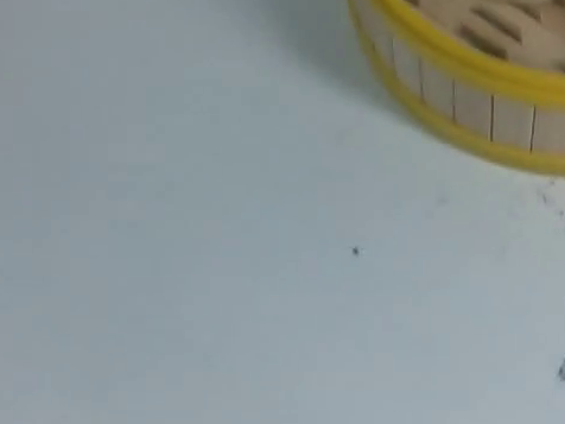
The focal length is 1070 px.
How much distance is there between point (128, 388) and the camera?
451mm

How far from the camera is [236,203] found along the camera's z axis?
48.4 centimetres

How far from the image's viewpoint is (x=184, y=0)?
1.784 feet

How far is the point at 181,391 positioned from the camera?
1.467 ft

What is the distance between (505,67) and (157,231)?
17.1 centimetres

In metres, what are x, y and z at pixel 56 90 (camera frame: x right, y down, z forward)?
(-0.106, -0.058, 0.530)

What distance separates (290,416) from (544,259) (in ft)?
0.401

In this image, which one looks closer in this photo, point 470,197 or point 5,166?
point 470,197

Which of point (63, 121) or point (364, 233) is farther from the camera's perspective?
point (63, 121)

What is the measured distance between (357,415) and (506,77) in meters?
0.145

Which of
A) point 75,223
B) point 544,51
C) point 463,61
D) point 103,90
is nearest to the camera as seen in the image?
point 463,61

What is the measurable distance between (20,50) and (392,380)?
0.826 feet

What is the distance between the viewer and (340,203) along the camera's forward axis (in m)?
0.474

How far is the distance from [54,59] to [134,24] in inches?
1.64

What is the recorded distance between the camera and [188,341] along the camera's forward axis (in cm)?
45.6

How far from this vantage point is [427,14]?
1.567ft

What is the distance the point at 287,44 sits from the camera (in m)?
0.520

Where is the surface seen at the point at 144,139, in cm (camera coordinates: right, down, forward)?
(-6.3, -3.4, 50.9)

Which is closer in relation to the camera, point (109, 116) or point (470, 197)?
point (470, 197)

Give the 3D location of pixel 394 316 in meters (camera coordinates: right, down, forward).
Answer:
(0.046, 0.043, 0.445)

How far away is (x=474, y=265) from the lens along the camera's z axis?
1.473 feet

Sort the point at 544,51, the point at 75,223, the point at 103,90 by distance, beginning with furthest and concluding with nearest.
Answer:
1. the point at 103,90
2. the point at 75,223
3. the point at 544,51

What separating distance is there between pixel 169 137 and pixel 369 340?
0.139m
